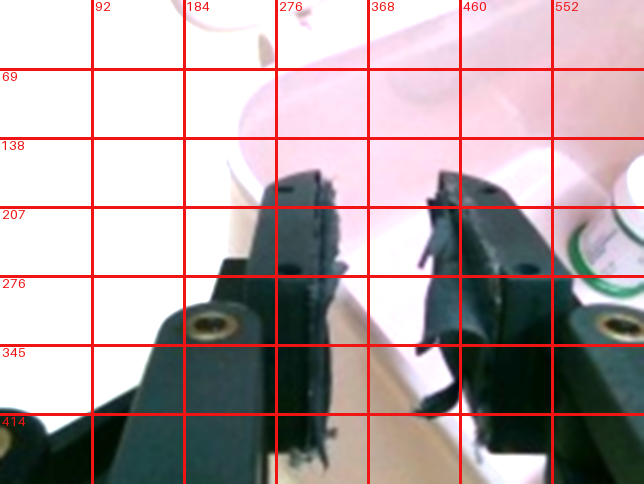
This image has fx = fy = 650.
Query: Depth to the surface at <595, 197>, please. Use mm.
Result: 315
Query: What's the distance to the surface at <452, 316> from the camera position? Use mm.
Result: 83
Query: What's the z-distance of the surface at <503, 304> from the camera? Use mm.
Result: 77
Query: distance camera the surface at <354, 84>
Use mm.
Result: 176
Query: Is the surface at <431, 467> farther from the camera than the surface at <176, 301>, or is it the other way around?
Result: surface at <176, 301>
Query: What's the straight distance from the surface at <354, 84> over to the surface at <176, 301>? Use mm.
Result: 121
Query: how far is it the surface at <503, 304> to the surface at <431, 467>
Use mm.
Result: 42
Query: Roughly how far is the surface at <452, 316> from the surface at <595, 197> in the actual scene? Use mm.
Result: 261
